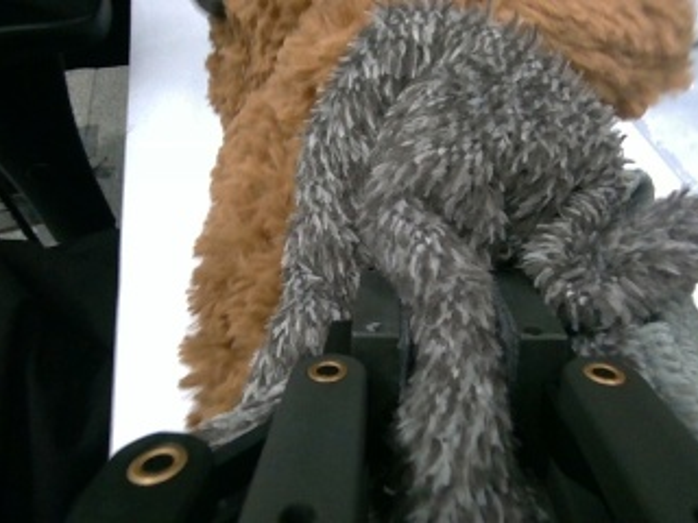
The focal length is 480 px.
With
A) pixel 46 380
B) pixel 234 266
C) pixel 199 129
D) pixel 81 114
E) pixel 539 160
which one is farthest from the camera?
pixel 81 114

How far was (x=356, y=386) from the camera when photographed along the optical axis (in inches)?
2.60

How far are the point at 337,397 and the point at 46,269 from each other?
0.35 meters

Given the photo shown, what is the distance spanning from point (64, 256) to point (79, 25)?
168mm

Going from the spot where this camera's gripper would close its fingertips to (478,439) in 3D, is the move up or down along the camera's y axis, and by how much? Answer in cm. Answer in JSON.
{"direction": "down", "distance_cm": 1.8}

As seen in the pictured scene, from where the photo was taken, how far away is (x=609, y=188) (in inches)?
3.72

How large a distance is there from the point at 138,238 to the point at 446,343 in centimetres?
23.7

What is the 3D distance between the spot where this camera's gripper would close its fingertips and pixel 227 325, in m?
0.08

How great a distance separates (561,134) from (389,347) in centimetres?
5.7

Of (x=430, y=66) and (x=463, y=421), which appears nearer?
(x=463, y=421)

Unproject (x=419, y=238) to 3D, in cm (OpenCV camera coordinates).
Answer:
(1.3, -0.4, 8.3)

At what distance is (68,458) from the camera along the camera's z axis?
26.7 centimetres

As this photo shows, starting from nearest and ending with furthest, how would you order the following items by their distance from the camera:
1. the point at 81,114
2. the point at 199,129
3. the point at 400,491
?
the point at 400,491 < the point at 199,129 < the point at 81,114

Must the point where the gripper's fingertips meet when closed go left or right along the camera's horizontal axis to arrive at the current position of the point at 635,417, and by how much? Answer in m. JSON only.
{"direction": "right", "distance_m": 0.018}

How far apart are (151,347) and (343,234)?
169 millimetres

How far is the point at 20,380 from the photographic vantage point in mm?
270

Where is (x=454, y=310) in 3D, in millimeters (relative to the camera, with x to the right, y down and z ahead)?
(17, 8, 76)

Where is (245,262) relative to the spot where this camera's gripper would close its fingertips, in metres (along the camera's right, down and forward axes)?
(-0.054, -0.006, 0.057)

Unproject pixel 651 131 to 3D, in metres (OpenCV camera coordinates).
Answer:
(0.172, -0.074, 0.255)

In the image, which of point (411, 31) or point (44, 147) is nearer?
point (411, 31)

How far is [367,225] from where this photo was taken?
0.303 ft

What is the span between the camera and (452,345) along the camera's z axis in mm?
73

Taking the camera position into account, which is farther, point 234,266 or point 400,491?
point 234,266

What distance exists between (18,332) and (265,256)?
0.659 ft

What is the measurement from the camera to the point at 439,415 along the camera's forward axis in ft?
0.22

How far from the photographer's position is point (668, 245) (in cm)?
8.5

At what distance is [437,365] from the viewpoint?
0.07m
